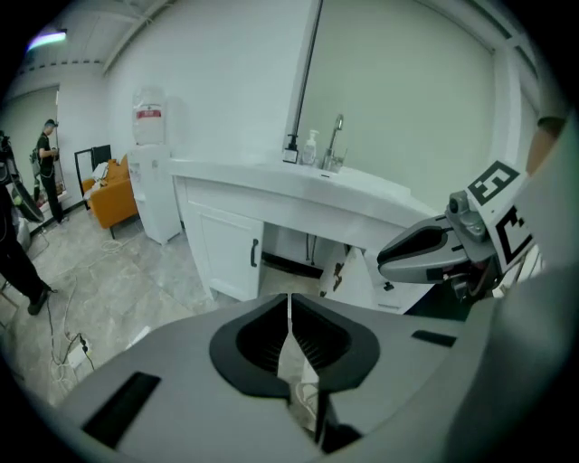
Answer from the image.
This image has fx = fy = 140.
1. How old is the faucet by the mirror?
I can't tell its age from the photo.
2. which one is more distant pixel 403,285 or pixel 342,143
pixel 342,143
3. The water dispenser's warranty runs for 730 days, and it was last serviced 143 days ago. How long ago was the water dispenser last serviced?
143 days ago
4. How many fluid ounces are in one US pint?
16 fluid ounces
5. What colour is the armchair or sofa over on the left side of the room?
Orange
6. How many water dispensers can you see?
There is one water dispenser.
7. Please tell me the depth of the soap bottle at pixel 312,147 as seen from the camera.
590 mm
